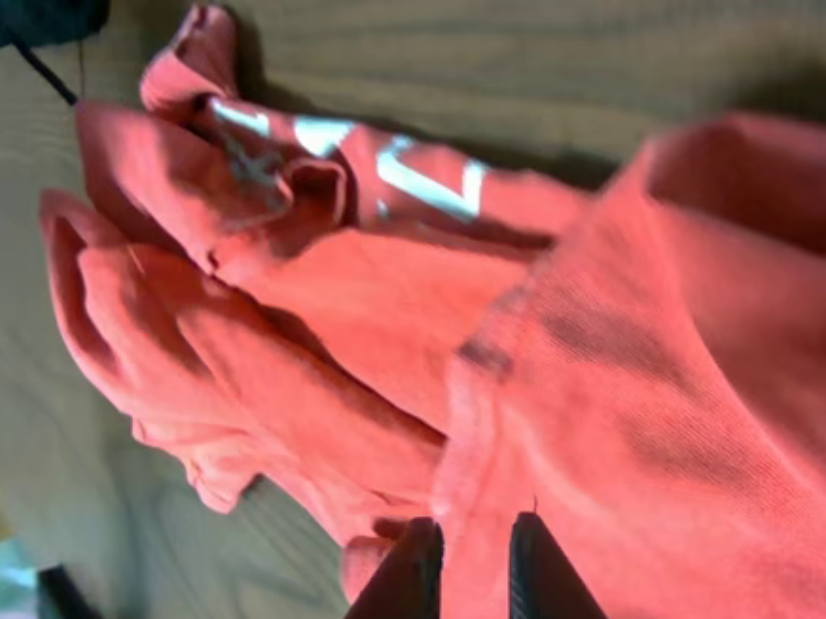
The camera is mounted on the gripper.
**The orange cloth at (x=597, y=315): lateral and vertical shift needed to align the TCP? I need it in cm.**
right 2.7 cm; up 1.9 cm

**How far should the end effector advance along its axis to be level with the orange cloth at (x=597, y=315)? I need it in cm.**
5.5 cm

